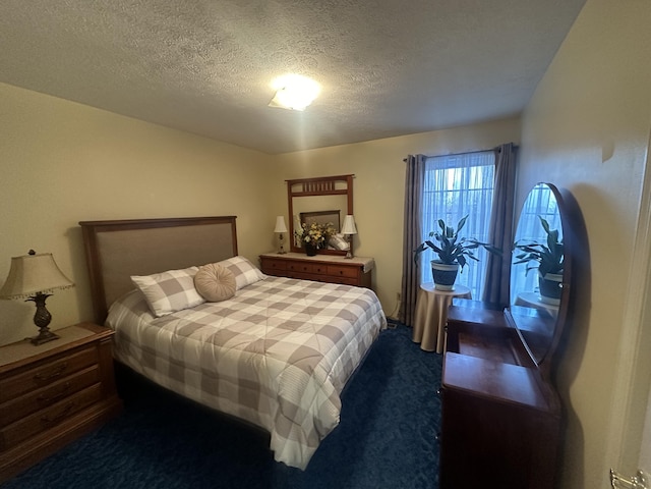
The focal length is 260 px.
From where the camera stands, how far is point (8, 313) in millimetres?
1823

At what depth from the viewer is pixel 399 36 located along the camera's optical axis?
1369 millimetres

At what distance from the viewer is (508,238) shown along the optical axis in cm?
270

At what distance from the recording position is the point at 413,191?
3.15 metres

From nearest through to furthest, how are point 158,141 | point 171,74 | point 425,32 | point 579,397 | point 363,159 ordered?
point 579,397, point 425,32, point 171,74, point 158,141, point 363,159

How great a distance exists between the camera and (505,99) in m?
2.20

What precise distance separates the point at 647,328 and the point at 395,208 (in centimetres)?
284

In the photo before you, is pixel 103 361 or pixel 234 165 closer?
pixel 103 361

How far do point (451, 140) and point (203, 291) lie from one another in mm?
3114

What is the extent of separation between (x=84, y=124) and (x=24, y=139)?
1.36 feet

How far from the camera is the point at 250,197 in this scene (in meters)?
3.88

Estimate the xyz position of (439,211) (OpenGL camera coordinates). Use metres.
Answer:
(1.38, 0.40, -3.10)

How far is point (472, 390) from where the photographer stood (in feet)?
3.60

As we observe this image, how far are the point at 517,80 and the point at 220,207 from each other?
3269 millimetres

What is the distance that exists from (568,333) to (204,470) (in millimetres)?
2025

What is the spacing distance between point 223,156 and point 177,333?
8.03 ft

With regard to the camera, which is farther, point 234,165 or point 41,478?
point 234,165

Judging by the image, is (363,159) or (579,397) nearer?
(579,397)

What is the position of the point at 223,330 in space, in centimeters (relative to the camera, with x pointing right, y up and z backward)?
(-70, -59, -176)

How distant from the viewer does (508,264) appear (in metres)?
2.70

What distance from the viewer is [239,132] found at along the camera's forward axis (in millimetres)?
3037

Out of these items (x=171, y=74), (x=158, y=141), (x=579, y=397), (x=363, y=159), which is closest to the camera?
(x=579, y=397)

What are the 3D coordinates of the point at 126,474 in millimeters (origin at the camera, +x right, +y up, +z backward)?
(-1152, -1329, -1485)
